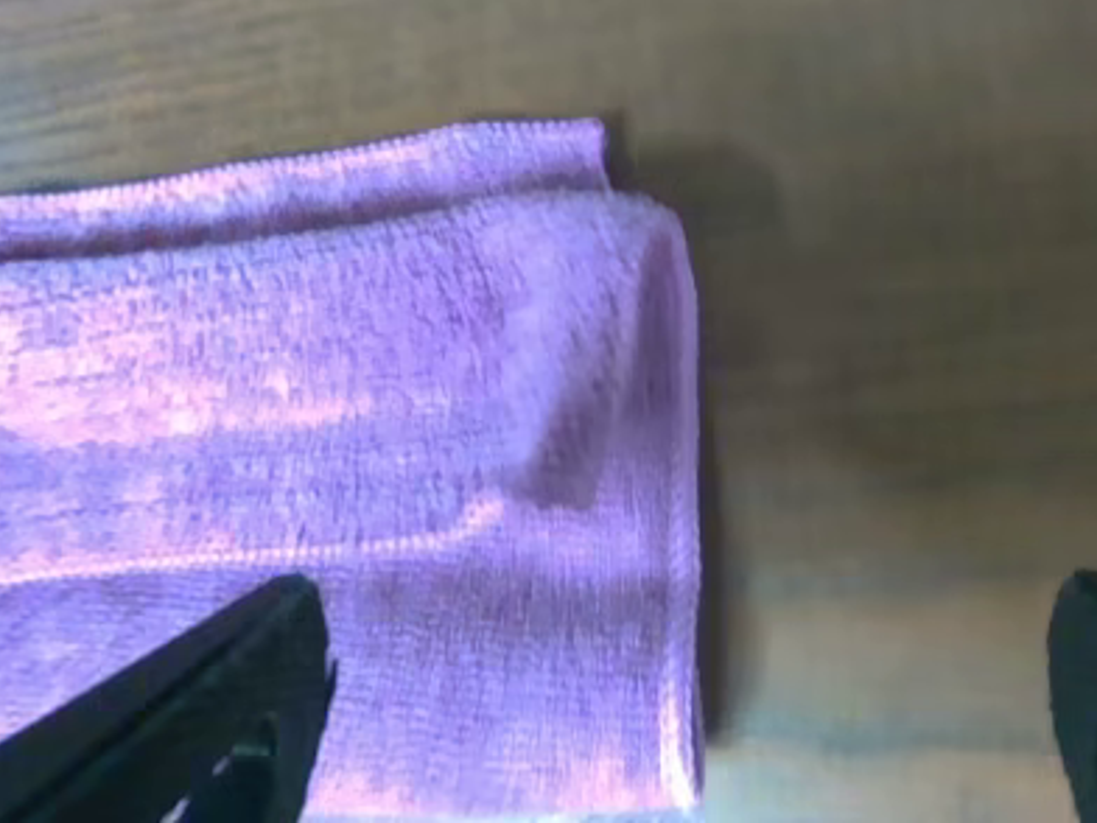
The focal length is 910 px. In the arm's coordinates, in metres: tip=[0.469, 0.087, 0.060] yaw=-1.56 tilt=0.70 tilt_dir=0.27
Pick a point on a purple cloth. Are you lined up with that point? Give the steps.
Purple cloth: at (174, 387)
Where the gripper would land if lowered vertically: (756, 607)
Gap right in the picture: about -0.114 m
Gap up in the picture: about 0.040 m
Picture right, in the arm's axes = (cos(yaw), sin(yaw)) = (cos(-1.56), sin(-1.56)) = (0.011, -1.000)
Picture up, in the arm's axes = (-sin(yaw), cos(yaw)) = (1.000, 0.011)
Move = gap right * picture right + gap up * picture up = -0.114 * (0.011, -1.000) + 0.040 * (1.000, 0.011) = (0.039, 0.114) m
Goal = tip + move = (0.469, 0.087) + (0.039, 0.114) = (0.508, 0.201) m
Distance to move = sqrt(0.039^2 + 0.114^2) = 0.120 m
Lined up (within 0.02 m)? 0.120 >= 0.02, so no
